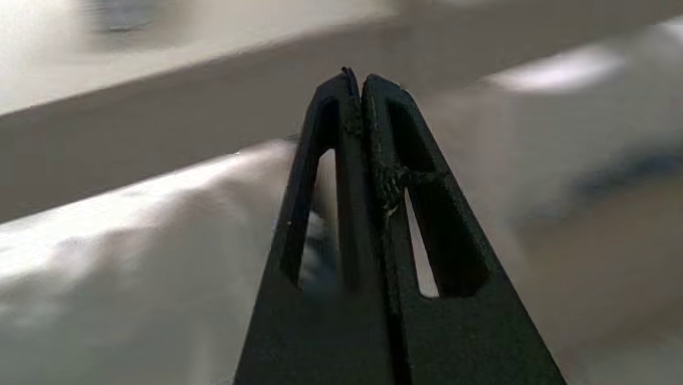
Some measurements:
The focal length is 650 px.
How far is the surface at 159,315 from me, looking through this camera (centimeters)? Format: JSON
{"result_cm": 73.6}
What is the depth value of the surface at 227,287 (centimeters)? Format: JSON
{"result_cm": 74.2}
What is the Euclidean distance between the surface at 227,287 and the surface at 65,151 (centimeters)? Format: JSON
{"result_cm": 35.3}
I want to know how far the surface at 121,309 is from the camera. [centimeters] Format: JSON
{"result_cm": 72.2}
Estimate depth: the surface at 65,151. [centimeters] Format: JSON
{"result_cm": 41.9}
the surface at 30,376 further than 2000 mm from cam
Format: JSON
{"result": false}
